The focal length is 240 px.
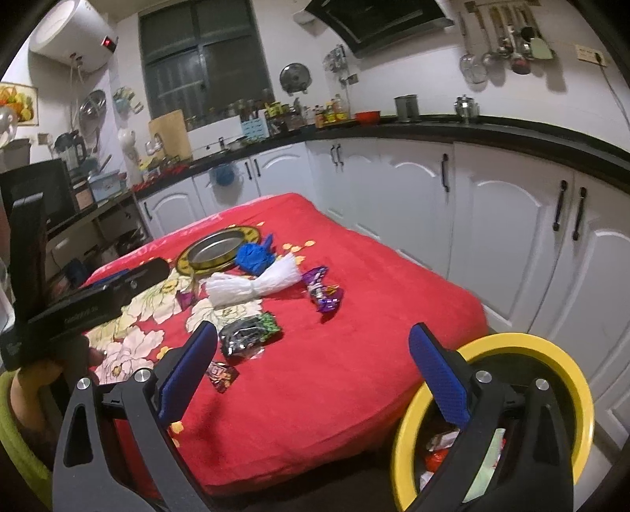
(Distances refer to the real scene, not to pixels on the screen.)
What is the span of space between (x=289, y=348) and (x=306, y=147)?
5.338 feet

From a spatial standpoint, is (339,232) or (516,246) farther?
(516,246)

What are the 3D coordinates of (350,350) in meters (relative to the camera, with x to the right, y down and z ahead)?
(0.038, 0.094, 0.234)

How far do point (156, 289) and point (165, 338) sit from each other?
0.477ft

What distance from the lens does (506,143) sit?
15.79 inches

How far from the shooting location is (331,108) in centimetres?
172.3

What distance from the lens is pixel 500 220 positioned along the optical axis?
52.3 centimetres

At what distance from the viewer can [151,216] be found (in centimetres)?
138.9

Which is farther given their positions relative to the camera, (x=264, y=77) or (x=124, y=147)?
(x=264, y=77)

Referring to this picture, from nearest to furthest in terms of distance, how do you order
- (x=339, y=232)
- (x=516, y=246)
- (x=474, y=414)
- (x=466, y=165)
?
(x=474, y=414) < (x=339, y=232) < (x=516, y=246) < (x=466, y=165)

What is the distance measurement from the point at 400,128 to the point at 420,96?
691 millimetres

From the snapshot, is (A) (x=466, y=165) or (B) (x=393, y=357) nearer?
(B) (x=393, y=357)

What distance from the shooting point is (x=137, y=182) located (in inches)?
60.78

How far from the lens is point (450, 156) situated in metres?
0.609

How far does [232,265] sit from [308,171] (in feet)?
4.650

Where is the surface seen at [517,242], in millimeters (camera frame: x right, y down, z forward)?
(561, -43, 488)

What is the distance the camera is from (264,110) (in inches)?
72.99

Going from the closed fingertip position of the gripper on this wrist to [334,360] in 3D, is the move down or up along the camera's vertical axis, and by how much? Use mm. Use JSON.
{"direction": "down", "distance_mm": 65}

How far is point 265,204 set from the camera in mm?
656

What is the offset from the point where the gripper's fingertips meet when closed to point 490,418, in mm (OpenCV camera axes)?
(49, 9, -86)

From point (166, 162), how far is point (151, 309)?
1.766m

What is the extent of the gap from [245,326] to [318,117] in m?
2.118

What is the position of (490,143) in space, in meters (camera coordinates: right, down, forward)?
(0.461, -0.301, 0.450)

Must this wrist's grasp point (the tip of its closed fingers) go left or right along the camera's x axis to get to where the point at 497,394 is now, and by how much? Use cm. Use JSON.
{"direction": "right", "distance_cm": 5.8}

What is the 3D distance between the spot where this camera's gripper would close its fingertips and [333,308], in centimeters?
16.0

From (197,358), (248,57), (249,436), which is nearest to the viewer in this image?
(197,358)

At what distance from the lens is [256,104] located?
5.977ft
